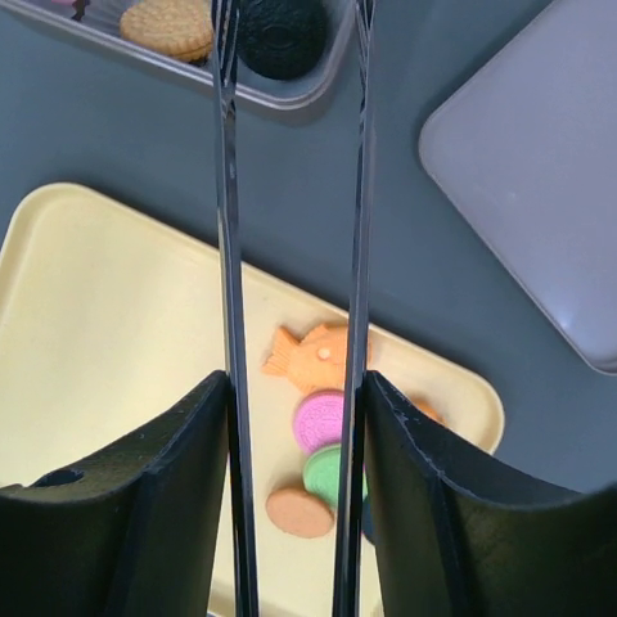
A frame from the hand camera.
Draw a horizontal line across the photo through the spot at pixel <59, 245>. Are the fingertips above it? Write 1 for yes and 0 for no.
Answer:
0
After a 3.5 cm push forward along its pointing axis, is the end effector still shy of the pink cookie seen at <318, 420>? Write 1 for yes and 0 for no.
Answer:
1
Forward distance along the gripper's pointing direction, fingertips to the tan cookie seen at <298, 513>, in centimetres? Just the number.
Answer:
2.4
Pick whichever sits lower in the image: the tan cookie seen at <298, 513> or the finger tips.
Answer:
the tan cookie seen at <298, 513>
